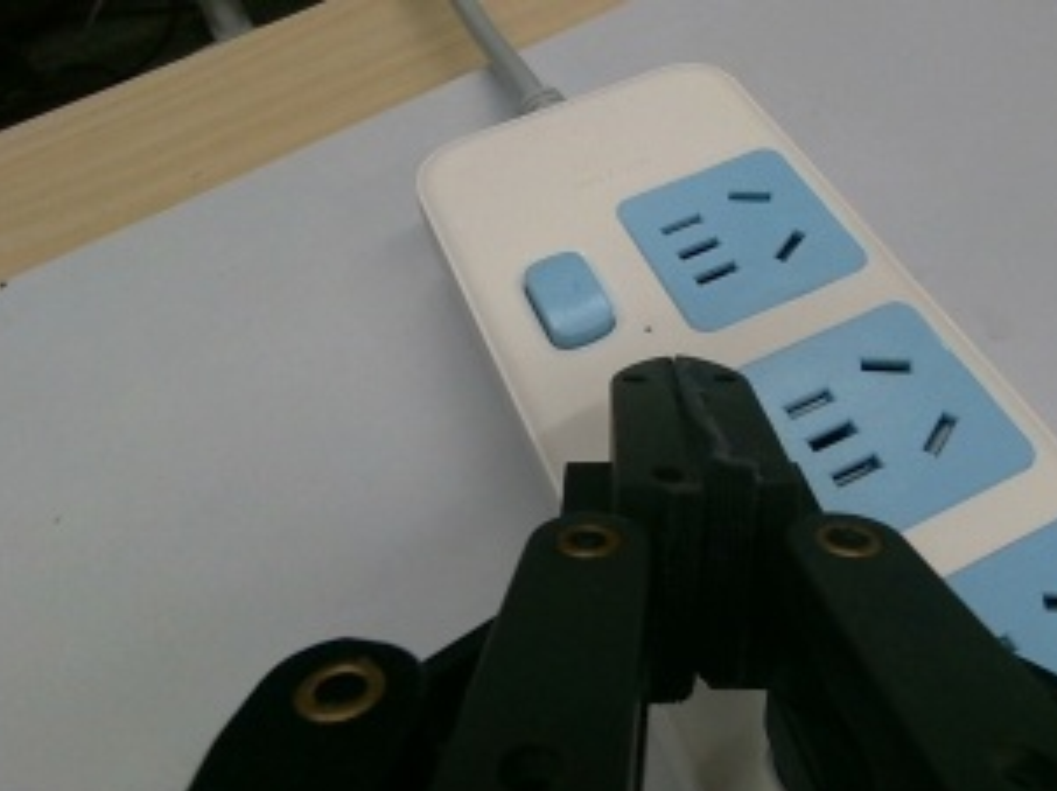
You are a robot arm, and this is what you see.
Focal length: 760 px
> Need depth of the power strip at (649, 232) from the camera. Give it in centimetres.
I'd estimate 13.8 cm.
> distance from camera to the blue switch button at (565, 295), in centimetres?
12.9 cm.
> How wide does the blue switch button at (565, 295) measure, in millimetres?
It's about 12 mm across.
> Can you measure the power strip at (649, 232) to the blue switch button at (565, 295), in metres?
0.021 m
